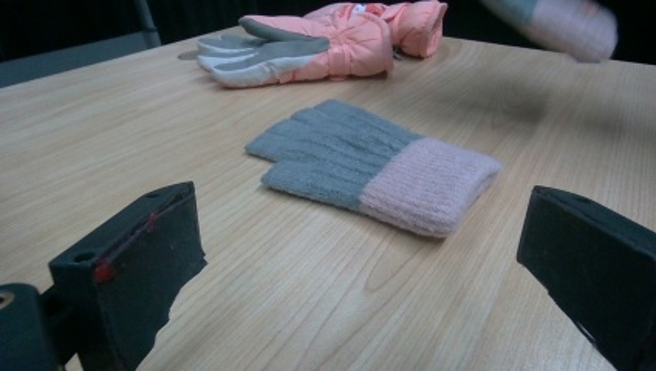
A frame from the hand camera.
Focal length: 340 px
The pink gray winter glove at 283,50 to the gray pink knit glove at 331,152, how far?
0.173 m
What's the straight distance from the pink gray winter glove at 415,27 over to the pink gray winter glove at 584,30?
0.189 m
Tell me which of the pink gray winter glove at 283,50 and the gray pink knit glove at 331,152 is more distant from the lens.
the pink gray winter glove
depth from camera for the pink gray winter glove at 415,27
0.376 m
